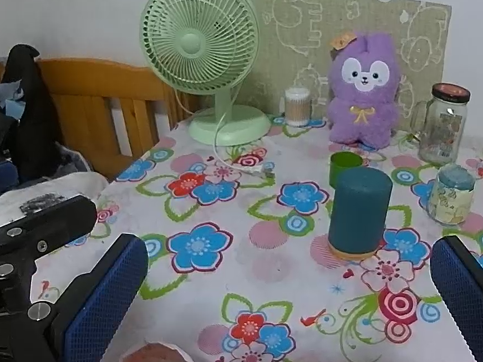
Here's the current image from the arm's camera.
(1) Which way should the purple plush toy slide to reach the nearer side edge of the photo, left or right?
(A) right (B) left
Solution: (A)
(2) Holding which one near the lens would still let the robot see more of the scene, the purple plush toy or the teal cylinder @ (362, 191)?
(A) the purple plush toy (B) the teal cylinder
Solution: (B)
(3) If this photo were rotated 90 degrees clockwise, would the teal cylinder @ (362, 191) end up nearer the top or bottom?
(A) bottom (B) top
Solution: (A)
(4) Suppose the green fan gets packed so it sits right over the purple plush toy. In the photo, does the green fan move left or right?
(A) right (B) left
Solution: (A)
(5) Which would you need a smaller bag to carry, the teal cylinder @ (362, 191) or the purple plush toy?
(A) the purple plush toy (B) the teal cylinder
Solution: (B)
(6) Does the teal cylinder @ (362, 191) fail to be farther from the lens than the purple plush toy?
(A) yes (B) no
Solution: (A)
